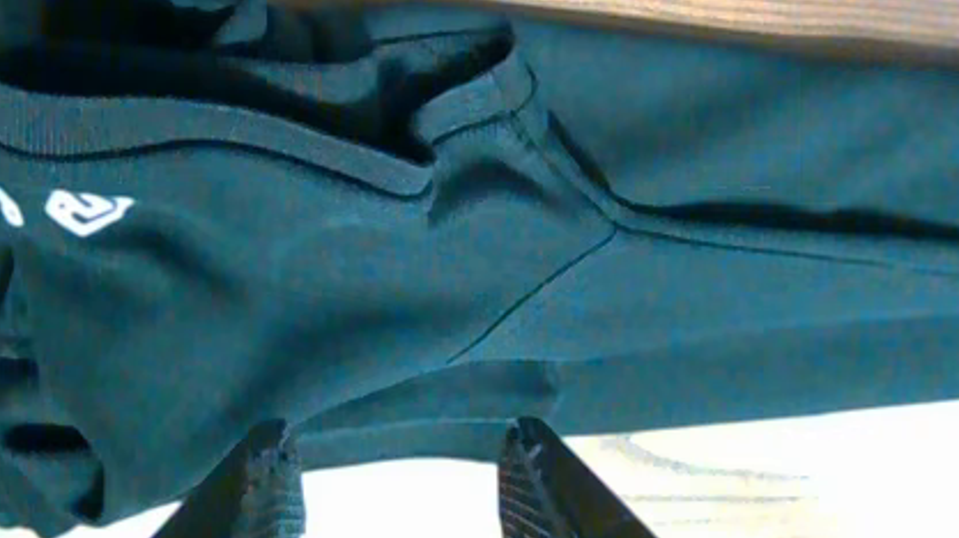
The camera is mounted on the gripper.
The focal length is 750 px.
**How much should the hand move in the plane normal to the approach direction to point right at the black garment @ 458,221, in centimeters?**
right by 1.7cm / down by 3.3cm

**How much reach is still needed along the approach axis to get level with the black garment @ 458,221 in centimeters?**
about 12.4cm

